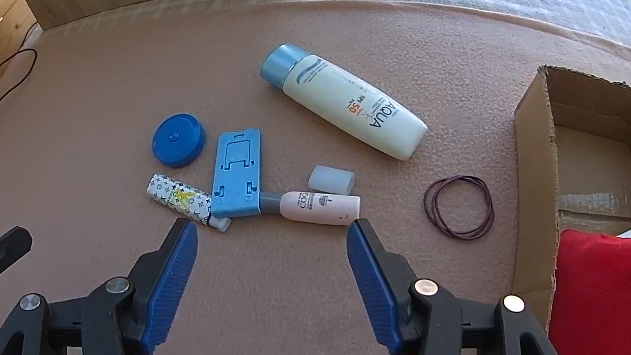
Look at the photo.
To grasp the sunscreen bottle, the gripper must open about 4 cm.
The cardboard box at (535, 177) and the pink mat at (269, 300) are 20 cm apart.
Between the cardboard box and the sunscreen bottle, the one closer to the camera is the cardboard box.
